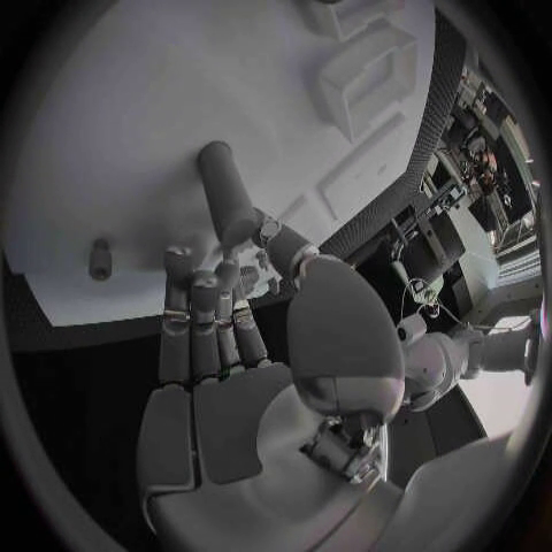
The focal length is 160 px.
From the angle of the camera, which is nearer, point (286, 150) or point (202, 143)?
point (202, 143)

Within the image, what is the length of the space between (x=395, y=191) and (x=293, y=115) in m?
0.343

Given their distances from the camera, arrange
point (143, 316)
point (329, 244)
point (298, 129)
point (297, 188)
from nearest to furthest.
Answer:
point (298, 129) < point (297, 188) < point (143, 316) < point (329, 244)

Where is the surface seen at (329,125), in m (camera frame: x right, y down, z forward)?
(0.041, -0.084, 0.085)

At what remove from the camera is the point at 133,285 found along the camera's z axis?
0.361 ft

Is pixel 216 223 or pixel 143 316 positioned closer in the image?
pixel 216 223

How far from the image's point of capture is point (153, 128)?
0.126 ft

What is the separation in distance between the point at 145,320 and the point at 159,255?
14.8cm

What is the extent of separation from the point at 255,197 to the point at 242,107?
60mm

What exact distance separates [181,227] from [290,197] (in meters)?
0.095

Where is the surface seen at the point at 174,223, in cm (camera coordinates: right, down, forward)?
(-6.0, -2.6, 8.2)

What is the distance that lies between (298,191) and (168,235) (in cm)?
11.1

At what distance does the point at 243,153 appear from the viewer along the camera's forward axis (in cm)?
7.4

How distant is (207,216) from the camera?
9.5 cm

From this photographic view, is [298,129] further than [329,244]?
No

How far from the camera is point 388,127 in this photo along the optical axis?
0.099m

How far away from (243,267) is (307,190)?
4.46 inches

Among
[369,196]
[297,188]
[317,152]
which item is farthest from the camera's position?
[369,196]

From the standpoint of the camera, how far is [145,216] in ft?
0.214

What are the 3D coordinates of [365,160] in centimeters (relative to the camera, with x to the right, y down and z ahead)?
(9.7, -9.6, 12.7)

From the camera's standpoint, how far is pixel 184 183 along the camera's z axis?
0.066 metres

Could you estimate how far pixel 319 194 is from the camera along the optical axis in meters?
0.152

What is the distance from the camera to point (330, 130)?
0.089 meters
